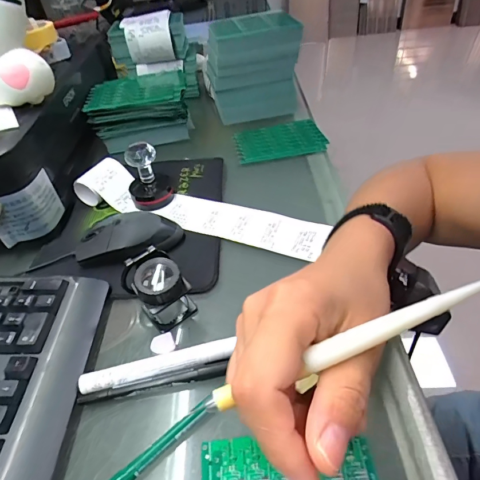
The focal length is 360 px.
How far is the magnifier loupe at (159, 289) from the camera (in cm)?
32.0
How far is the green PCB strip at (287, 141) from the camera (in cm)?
55.5
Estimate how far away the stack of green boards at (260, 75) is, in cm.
59.0
